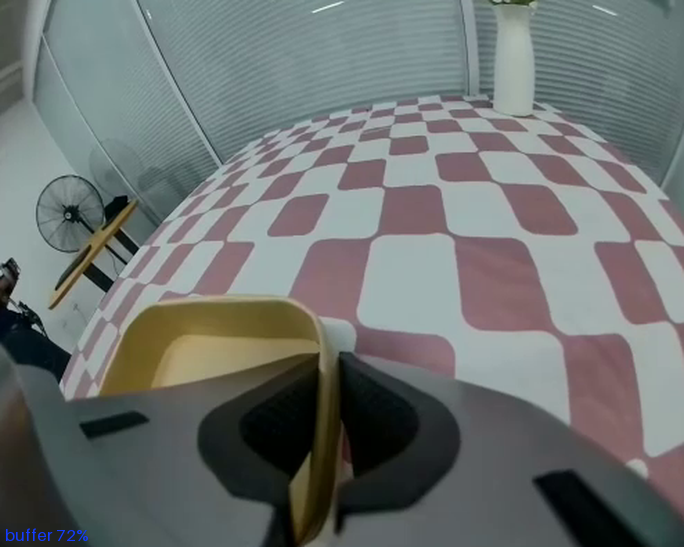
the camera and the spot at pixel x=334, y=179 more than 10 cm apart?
Yes.
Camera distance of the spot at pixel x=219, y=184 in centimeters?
About 44 cm.
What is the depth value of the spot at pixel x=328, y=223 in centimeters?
About 23 cm.
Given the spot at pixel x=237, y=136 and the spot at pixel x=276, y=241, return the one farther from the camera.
The spot at pixel x=237, y=136.
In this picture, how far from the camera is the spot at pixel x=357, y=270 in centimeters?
About 18 cm.
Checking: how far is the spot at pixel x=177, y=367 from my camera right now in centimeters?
About 14 cm.
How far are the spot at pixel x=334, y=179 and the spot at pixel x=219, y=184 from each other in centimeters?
About 34 cm.
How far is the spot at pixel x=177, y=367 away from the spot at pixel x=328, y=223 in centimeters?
About 20 cm.
